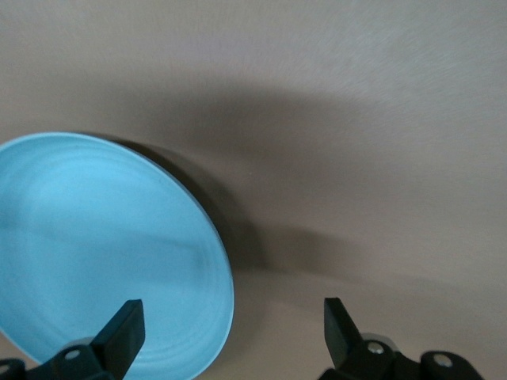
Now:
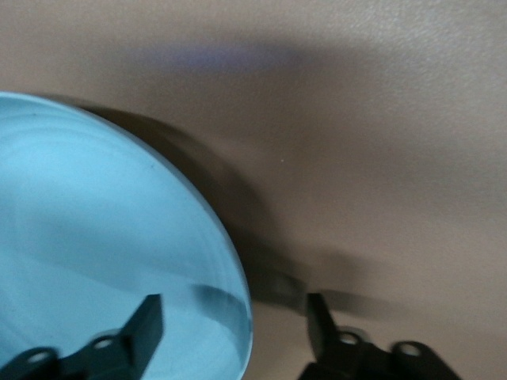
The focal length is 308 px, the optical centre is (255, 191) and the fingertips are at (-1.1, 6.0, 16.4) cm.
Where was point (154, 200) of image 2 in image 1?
[160, 205]
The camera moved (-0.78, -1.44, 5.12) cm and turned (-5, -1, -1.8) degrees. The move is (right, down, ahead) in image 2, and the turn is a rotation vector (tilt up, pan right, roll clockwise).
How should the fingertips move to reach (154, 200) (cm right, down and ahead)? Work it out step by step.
Match in image 1: (160, 205)
Lens distortion: small
With the camera's turn undone = (160, 205) rotated by (5, 1, 1.8) degrees = (166, 175)
Disparity in y = 175 − 200 = -25 px
Pixels from centre = 175 − 191 = -16 px
Depth = (focal length × move down − pixels from centre × move ahead) / disparity = (308 × (-1.44) − (-16) × 5.12) / (-25) = (-443.52 − (-81.92)) / (-25) = -361.6 / (-25) = 14.5 cm
Right of the camera = (x − centre x) × depth / focal length = (154 − 255) × 14.5 / 308 = -4.8 cm
Down from the camera = (y − centre y) × depth / focal length = (200 − 191) × 14.5 / 308 = 0.4 cm
From the fingertips = (right, down, depth) − fingertips = (-4.8, 0.4, 14.5) − (-1.1, 6.0, 16.4) = (-3.7, -5.6, -1.9) cm
Would closing now pinch that exact spot? no
